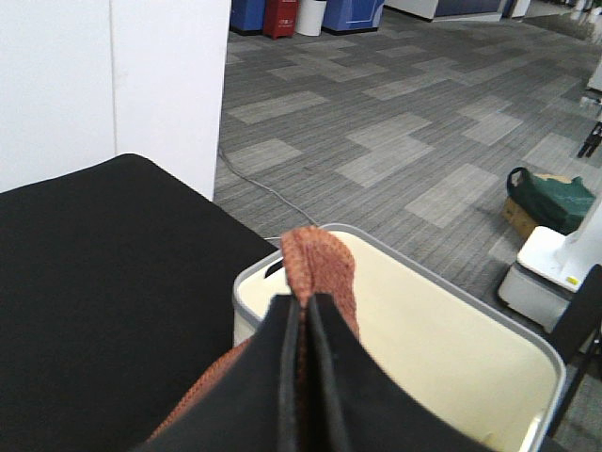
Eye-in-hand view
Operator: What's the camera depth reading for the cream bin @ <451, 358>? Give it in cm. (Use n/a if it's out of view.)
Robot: about 65.7 cm
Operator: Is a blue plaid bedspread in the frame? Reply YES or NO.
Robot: NO
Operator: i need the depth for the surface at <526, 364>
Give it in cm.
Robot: about 58.6 cm
